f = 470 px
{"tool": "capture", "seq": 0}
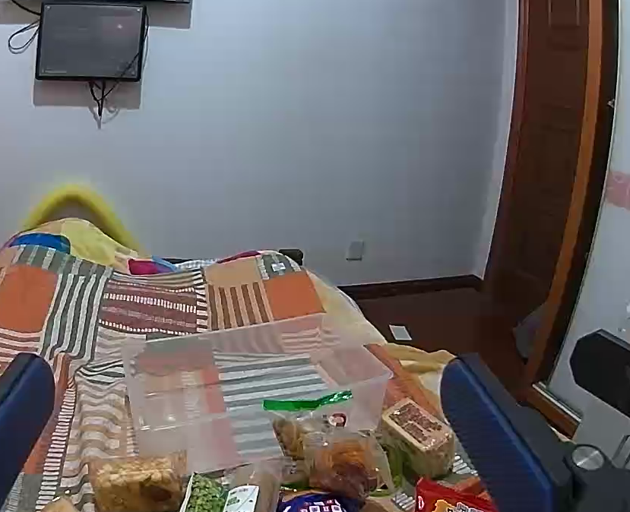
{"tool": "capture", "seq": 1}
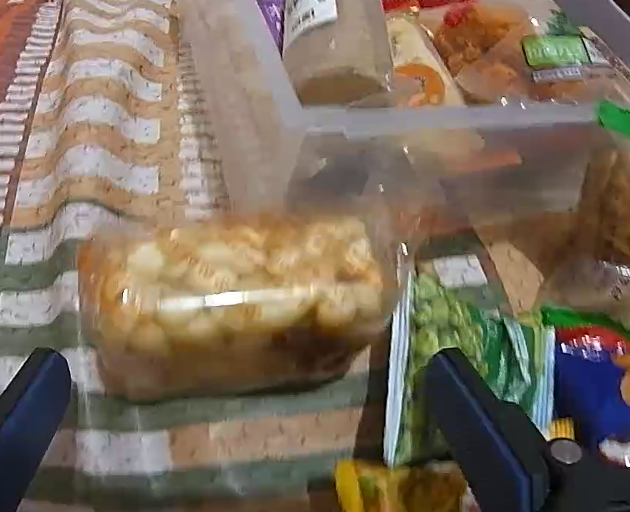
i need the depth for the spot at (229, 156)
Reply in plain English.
About 0.16 meters from the camera.
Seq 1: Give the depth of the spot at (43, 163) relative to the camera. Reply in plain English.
The camera is 0.17 meters from the spot at (43, 163).
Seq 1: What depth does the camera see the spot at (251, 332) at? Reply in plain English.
It's about 0.11 meters away.
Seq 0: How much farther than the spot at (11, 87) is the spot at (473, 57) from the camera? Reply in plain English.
0.82 meters more distance.
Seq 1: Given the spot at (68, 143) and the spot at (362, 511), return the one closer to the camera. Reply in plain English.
The spot at (362, 511) is closer to the camera.
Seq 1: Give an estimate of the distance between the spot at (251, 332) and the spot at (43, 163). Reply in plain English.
0.13 meters or so.
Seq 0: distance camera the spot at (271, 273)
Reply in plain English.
Around 0.99 meters.
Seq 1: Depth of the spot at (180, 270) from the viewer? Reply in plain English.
Close to 0.10 meters.
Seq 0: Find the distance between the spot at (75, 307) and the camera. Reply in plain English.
I'd say 0.76 meters.
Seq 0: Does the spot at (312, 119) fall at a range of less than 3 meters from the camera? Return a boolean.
True
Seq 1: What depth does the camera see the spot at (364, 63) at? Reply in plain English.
About 0.13 meters.
